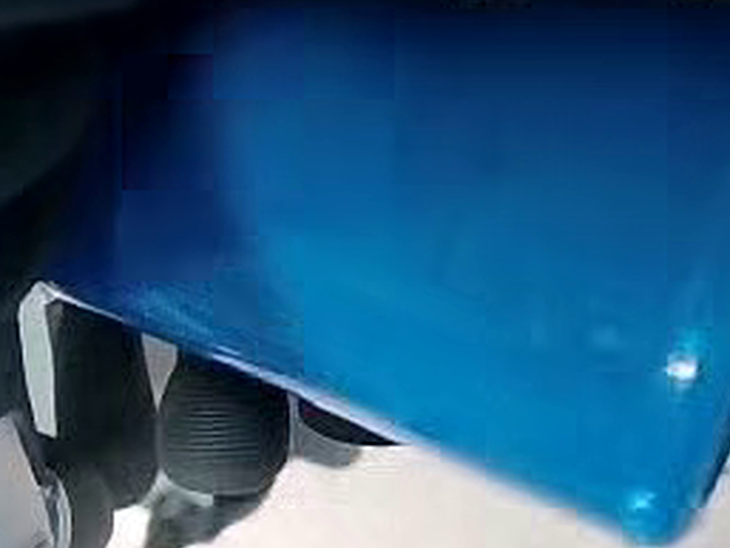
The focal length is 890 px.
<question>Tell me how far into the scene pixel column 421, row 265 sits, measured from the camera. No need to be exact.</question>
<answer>3 inches.</answer>
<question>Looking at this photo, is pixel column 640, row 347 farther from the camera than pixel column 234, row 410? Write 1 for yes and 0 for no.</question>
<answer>0</answer>
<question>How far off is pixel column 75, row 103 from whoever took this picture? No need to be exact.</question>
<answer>3 inches.</answer>
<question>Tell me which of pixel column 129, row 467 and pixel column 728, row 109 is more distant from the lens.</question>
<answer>Pixel column 129, row 467.</answer>
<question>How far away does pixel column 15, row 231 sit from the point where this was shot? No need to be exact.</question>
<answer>3 inches.</answer>
